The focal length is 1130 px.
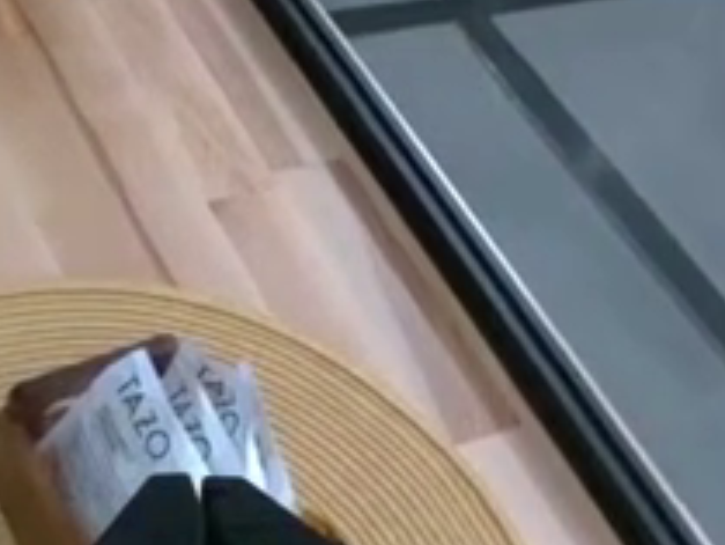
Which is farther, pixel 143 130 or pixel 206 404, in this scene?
pixel 143 130

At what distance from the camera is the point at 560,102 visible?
221.3cm

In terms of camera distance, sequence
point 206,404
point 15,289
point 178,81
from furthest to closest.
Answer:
1. point 178,81
2. point 15,289
3. point 206,404

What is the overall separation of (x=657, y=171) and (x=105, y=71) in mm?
1704

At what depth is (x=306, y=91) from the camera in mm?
645

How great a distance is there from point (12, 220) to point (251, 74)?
17.9 centimetres

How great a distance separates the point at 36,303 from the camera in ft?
1.616

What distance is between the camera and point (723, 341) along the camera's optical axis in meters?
1.957

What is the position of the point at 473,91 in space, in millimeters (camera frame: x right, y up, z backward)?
(186, 325, -2154)

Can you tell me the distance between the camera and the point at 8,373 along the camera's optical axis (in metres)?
0.465

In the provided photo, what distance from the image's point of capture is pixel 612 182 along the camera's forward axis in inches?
83.38

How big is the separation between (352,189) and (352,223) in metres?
0.024

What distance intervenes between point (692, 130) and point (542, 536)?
189.5 cm

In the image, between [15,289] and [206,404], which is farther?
[15,289]

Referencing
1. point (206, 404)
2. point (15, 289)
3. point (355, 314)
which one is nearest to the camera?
point (206, 404)

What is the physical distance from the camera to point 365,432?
1.672 ft

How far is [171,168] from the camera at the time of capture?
0.574 metres

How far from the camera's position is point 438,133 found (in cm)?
204.5

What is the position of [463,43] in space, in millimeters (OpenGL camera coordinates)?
(173, 428, -2235)

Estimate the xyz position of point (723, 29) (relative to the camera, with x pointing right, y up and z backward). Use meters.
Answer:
(0.711, 0.492, -2.544)

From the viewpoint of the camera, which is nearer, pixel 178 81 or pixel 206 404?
pixel 206 404

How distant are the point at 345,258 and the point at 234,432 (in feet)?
0.641

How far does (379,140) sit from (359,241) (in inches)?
2.52
